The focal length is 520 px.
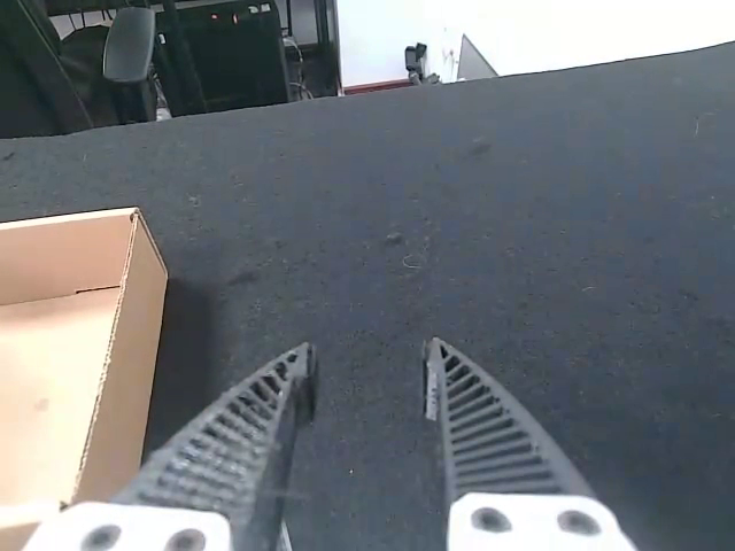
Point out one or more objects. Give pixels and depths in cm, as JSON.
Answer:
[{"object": "box", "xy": [70, 333], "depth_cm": 33.7}]

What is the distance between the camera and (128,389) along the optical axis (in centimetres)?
26.7

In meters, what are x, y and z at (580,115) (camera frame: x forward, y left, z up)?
(0.469, -0.197, 0.139)

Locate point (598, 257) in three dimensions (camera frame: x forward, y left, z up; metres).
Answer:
(0.357, -0.163, 0.009)

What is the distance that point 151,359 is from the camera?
1.014ft

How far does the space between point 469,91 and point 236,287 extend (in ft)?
0.998

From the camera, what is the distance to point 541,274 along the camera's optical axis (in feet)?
1.147

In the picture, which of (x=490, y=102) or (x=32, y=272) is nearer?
(x=32, y=272)

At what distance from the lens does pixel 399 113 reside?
0.488 metres

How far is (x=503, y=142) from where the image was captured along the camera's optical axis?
44.8cm

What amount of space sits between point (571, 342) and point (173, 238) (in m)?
0.287

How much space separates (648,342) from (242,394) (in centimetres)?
28.3

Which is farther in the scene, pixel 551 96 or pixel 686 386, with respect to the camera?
pixel 551 96

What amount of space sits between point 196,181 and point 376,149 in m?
0.154

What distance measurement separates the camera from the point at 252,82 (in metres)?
1.447

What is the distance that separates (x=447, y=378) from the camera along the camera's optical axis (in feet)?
0.379

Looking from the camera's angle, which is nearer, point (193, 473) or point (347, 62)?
point (193, 473)

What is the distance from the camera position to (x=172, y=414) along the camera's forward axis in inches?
11.69
